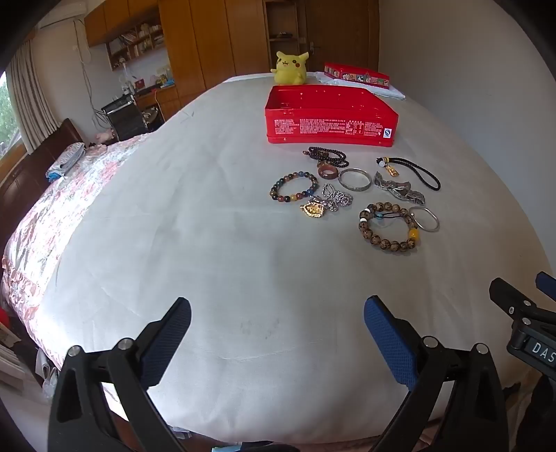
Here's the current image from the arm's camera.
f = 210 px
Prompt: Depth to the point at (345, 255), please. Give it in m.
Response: 0.206 meters.

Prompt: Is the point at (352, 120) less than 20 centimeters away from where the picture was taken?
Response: No.

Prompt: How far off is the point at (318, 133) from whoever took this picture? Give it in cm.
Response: 34.3 centimeters.

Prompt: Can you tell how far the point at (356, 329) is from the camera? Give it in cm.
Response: 15.9 centimeters.

